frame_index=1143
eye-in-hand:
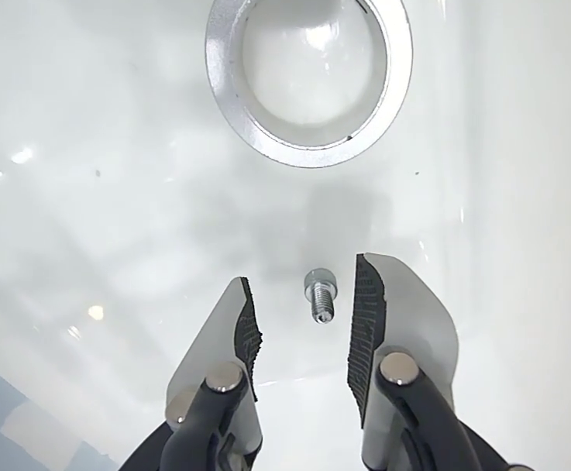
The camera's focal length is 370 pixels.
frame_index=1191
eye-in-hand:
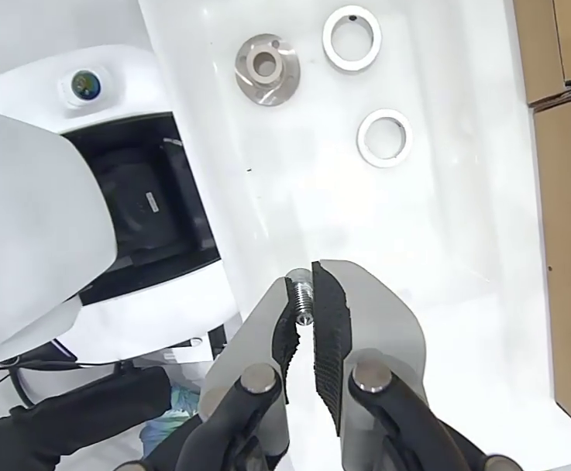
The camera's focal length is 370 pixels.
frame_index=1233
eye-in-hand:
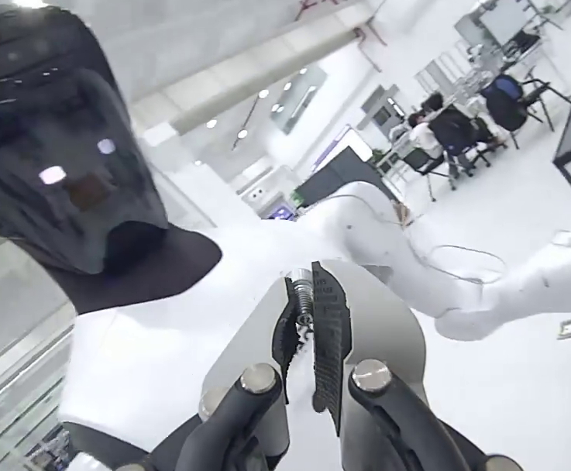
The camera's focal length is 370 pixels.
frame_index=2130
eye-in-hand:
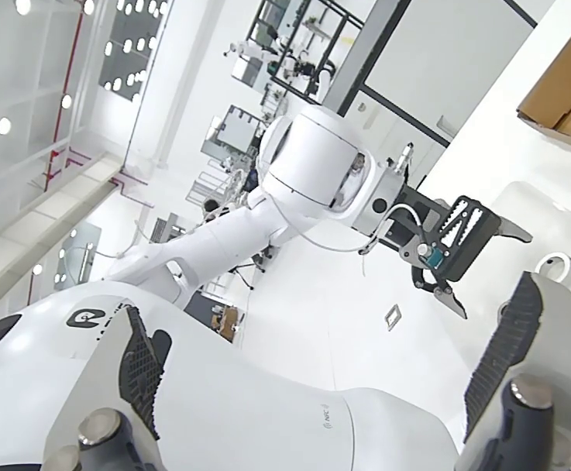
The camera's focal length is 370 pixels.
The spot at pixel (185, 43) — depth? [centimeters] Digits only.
511.8
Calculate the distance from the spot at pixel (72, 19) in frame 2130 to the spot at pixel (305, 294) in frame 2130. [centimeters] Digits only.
437.8
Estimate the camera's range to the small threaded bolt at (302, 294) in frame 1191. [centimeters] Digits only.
12.6
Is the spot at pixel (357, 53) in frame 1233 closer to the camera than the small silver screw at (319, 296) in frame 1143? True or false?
False.
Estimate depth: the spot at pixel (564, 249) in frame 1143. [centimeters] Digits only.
13.4
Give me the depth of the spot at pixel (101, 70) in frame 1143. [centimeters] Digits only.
11.2
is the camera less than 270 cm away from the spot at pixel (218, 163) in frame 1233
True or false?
False.
